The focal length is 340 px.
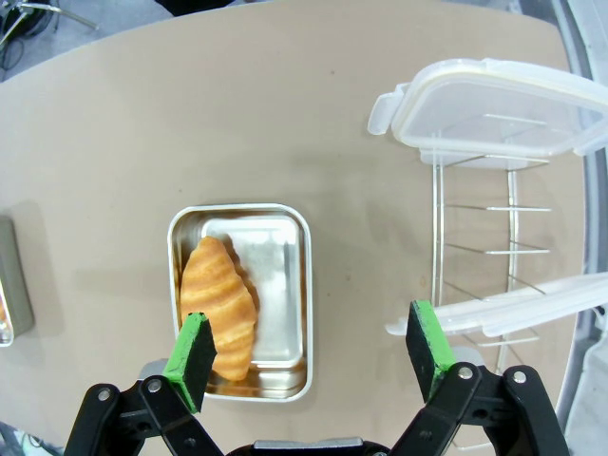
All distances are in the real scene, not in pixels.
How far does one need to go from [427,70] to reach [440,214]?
17.7 centimetres

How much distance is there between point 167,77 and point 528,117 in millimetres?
353

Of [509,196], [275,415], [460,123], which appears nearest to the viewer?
[460,123]

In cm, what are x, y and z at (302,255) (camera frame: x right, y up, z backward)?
(-0.1, -1.8, -33.9)

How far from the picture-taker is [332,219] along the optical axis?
1.113ft

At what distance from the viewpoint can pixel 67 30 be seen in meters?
1.165

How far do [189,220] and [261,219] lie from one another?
2.82 inches

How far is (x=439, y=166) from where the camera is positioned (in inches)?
12.85

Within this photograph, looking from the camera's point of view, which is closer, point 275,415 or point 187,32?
point 187,32

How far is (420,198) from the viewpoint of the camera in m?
0.332

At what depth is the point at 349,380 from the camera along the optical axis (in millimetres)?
356

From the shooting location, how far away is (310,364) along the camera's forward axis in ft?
1.046

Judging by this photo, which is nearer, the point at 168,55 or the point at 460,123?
the point at 460,123

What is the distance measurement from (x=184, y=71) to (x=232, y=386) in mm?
336

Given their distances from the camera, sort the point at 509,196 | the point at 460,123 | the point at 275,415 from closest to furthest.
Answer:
the point at 460,123, the point at 509,196, the point at 275,415

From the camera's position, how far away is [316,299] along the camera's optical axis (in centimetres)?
34.8

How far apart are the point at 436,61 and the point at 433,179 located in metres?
0.129

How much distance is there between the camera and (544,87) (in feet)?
0.534

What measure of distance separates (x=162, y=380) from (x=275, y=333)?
0.271 m

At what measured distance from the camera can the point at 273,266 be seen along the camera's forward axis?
345mm

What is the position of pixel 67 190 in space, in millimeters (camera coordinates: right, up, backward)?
(-288, 56, -351)

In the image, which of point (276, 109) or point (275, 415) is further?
point (275, 415)

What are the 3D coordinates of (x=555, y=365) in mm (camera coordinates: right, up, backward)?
(324, -166, -340)
